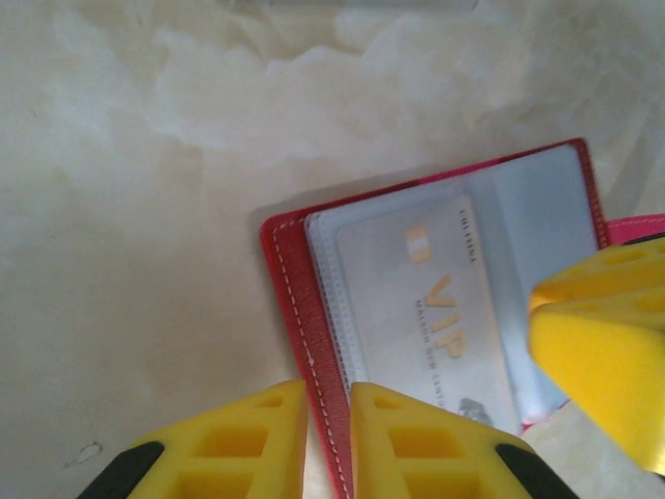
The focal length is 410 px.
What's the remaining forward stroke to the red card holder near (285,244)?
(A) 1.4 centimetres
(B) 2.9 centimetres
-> B
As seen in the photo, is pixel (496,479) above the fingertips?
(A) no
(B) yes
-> A
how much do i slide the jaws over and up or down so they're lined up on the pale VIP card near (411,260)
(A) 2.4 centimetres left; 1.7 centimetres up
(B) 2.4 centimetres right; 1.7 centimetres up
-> B
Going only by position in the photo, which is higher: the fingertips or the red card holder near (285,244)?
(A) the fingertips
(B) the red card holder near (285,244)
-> B
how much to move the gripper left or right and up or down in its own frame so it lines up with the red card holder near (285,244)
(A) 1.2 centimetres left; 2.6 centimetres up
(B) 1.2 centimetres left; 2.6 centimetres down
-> A
